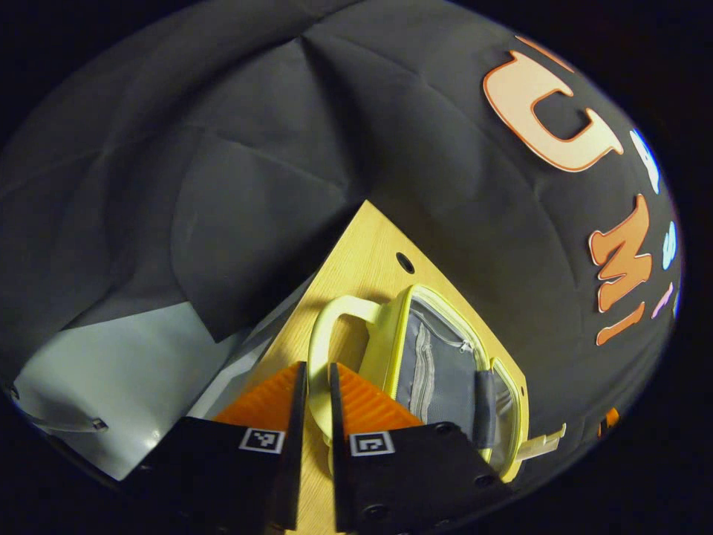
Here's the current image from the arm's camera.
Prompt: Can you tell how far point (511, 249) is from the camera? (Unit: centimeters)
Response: 49.7 cm

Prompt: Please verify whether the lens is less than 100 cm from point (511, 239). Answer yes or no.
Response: yes

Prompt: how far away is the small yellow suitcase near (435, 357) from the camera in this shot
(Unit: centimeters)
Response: 27.4 cm

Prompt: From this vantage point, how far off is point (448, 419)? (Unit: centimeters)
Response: 20.9 cm

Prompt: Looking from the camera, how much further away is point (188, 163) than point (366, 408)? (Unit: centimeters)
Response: 28.3 cm

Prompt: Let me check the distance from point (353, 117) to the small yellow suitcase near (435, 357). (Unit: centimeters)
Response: 51.9 cm

